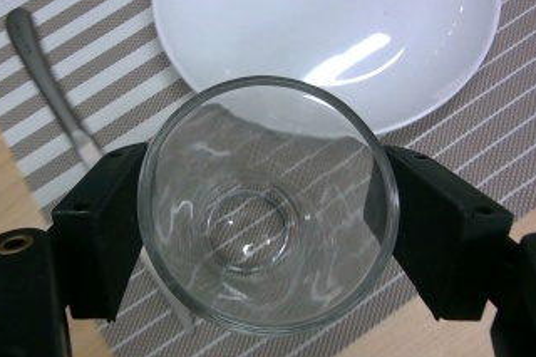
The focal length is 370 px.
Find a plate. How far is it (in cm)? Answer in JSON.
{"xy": [371, 27], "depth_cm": 21.9}
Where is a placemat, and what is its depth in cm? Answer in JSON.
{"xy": [501, 134], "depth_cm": 19.9}
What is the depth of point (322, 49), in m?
0.218
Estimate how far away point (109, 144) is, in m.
0.218
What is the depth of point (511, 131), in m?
0.199
